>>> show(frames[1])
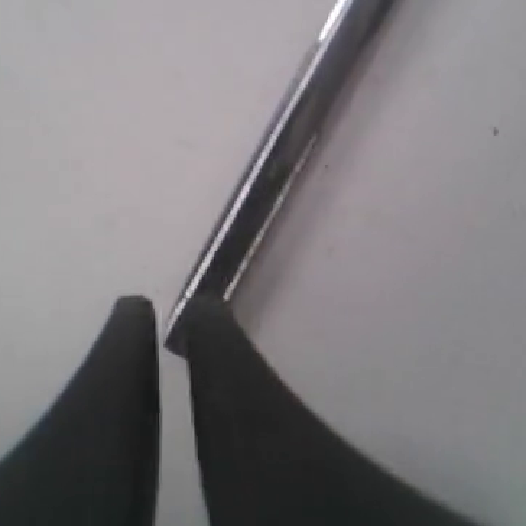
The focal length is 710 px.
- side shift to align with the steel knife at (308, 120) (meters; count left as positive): -0.034
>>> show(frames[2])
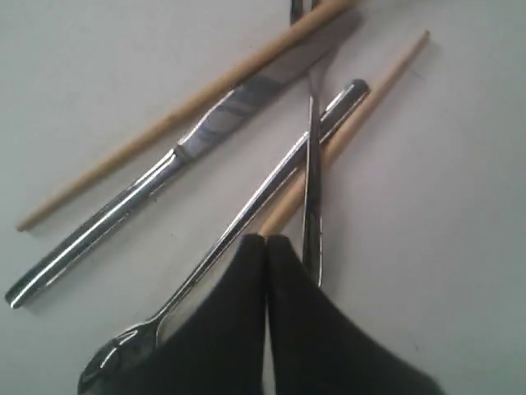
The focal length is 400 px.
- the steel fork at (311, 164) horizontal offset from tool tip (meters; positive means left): -0.026
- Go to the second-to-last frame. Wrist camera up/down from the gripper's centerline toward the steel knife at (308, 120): up
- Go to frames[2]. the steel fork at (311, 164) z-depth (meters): 0.198
